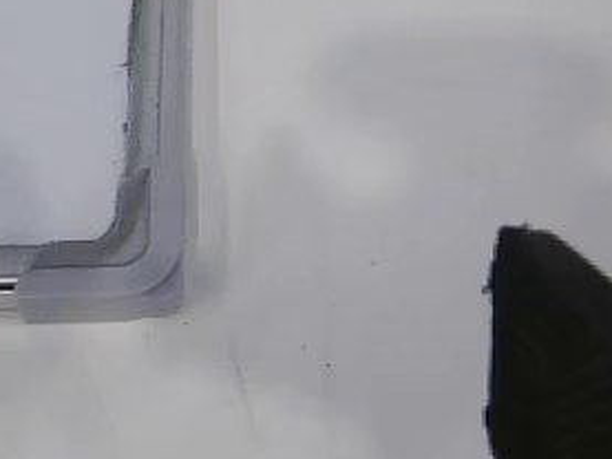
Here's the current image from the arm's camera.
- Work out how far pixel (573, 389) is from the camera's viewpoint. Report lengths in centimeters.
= 10.0
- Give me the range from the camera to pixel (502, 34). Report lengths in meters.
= 0.393
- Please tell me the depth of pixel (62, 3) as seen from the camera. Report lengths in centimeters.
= 37.4
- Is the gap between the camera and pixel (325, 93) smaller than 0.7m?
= Yes.
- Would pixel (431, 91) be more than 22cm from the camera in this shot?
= Yes.
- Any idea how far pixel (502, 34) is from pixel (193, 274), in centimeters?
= 14.6
